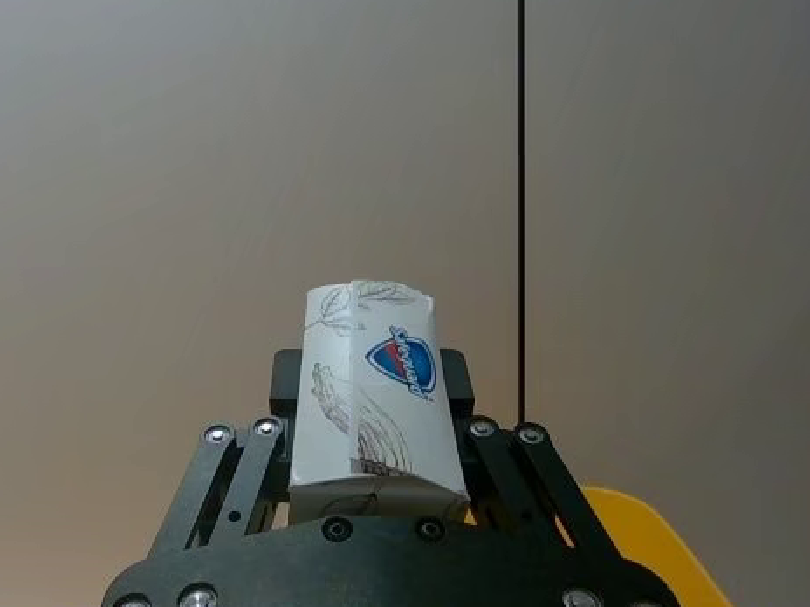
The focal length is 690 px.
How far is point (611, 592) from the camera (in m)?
0.11
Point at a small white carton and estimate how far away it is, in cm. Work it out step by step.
Position in the image: (372, 426)
Endpoints: (300, 401), (446, 398)
Apparent size = sqrt((446 - 300)^2 + (401 - 398)^2) = 146 px
Actual size: about 3.2 cm
Depth = focal length * actual size / apparent size = 690 * 3.2 / 146 = 15.1 cm
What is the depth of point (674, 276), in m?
0.42
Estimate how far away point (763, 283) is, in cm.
42.1
